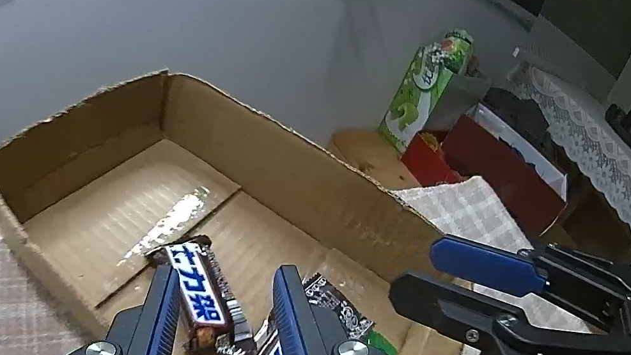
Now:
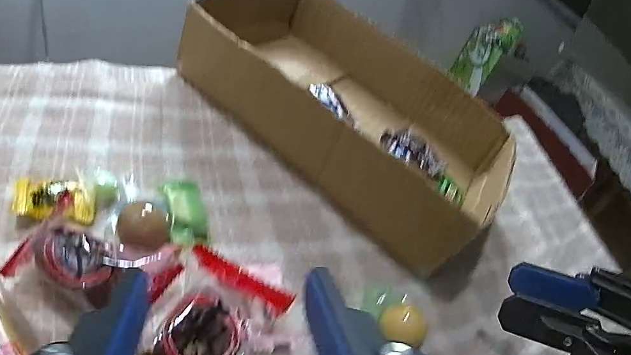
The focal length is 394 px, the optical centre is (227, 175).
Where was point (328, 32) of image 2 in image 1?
[209, 131]
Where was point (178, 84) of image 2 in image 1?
[3, 258]
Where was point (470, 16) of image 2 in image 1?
[413, 35]
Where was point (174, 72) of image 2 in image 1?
out of view
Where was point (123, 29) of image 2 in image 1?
[14, 110]
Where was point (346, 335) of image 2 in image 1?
on the gripper
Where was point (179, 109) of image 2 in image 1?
out of view
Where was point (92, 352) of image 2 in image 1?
on the gripper
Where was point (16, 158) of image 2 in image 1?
out of view
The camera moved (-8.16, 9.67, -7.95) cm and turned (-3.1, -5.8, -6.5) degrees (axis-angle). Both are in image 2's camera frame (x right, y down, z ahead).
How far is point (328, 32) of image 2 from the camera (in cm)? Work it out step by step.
Same point in image 1: (209, 131)
Lens distortion: too large to triangulate
Depth ≈ 37.1 cm
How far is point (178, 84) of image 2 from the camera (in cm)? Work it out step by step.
Same point in image 1: (3, 258)
Lens distortion: too large to triangulate
Depth ≈ 30.3 cm
